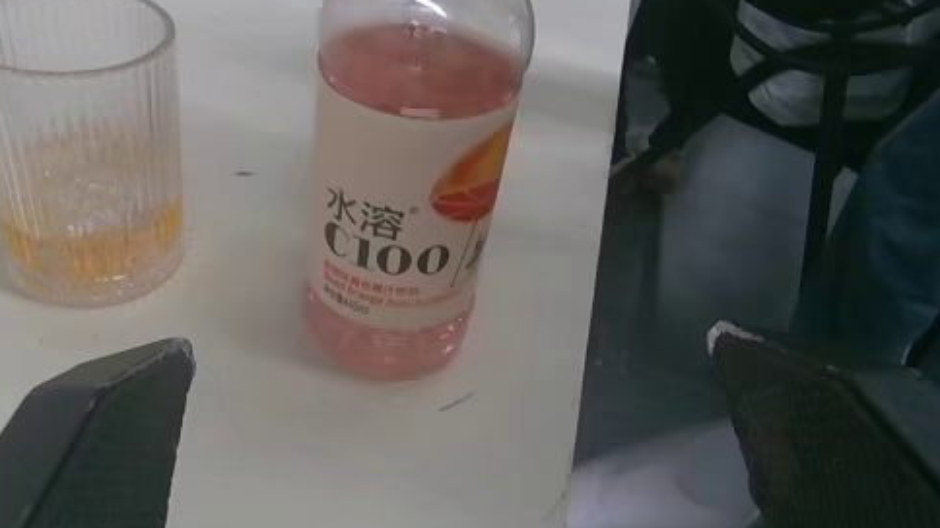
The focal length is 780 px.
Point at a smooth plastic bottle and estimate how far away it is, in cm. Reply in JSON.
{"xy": [426, 20], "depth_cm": 19.2}
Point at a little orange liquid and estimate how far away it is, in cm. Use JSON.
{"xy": [412, 72], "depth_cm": 19.6}
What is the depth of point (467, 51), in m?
0.20
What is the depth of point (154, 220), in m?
0.27
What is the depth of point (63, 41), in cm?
26.3
